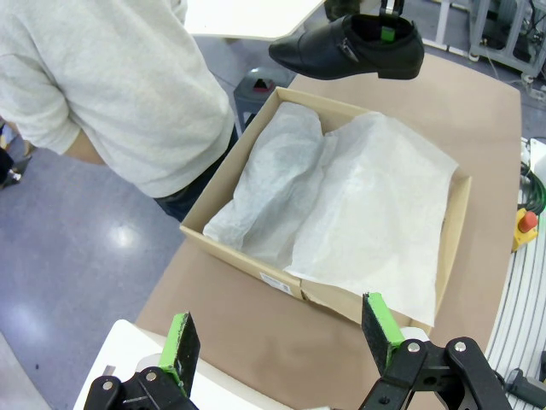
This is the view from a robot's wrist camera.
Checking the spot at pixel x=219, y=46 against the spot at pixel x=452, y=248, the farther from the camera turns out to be the spot at pixel x=219, y=46.
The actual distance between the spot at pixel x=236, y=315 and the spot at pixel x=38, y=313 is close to 2.04 m.
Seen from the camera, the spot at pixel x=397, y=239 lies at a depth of 0.47 m.
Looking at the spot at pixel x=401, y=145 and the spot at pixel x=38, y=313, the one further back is the spot at pixel x=38, y=313.
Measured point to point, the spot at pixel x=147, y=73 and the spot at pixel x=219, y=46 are 2.23 m apart.
